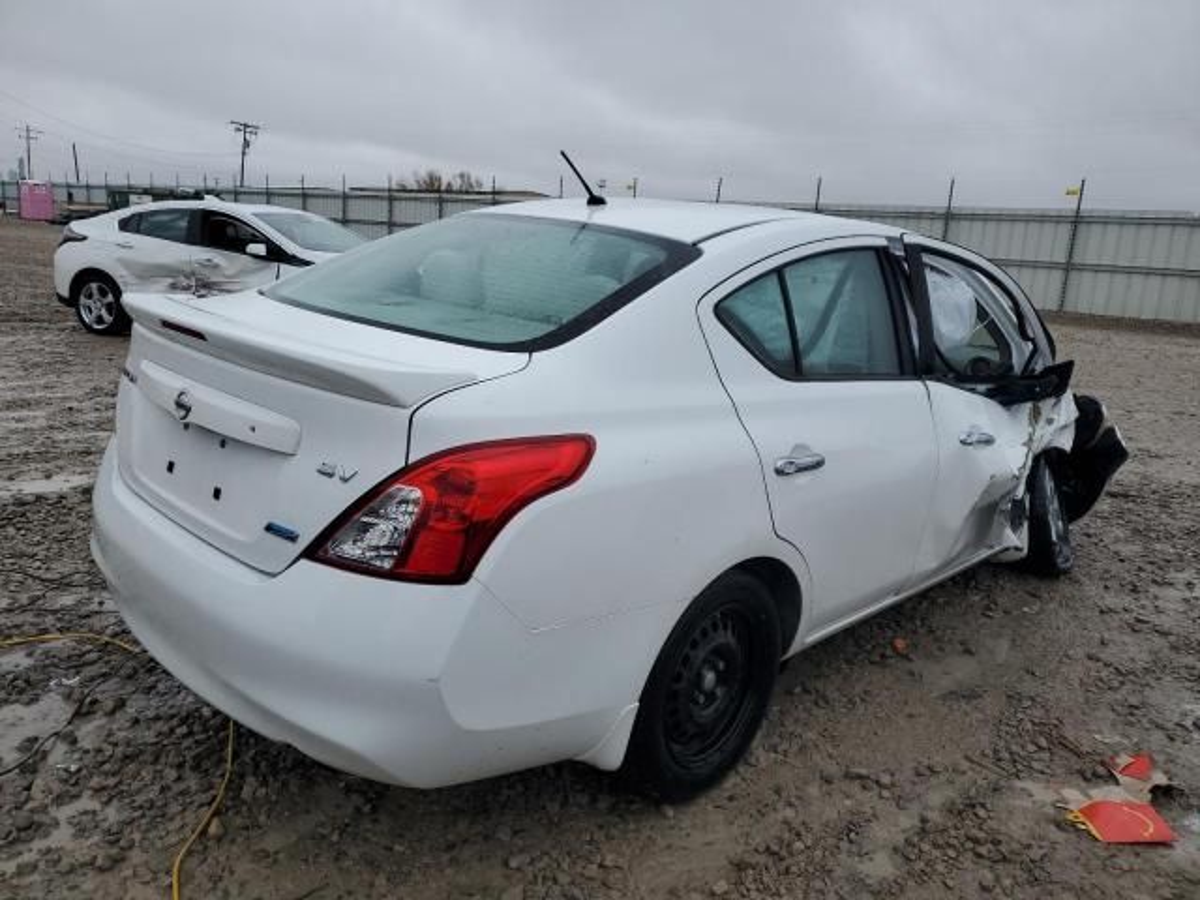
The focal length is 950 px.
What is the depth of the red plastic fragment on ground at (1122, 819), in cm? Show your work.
Endpoints: (1072, 821), (1167, 823)
Actual size ≈ 26.7 cm
Size in pixels = sqrt((1167 - 1072)^2 + (823 - 821)^2) = 95 px
Distance from the camera = focal length * actual size / size in pixels = 950 * 26.7 / 95 = 267.0 cm
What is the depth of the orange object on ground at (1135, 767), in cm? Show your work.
Endpoints: (1112, 761), (1154, 769)
Actual size ≈ 13.3 cm
Size in pixels = sqrt((1154 - 1112)^2 + (769 - 761)^2) = 43 px
Distance from the camera = focal length * actual size / size in pixels = 950 * 13.3 / 43 = 293.8 cm
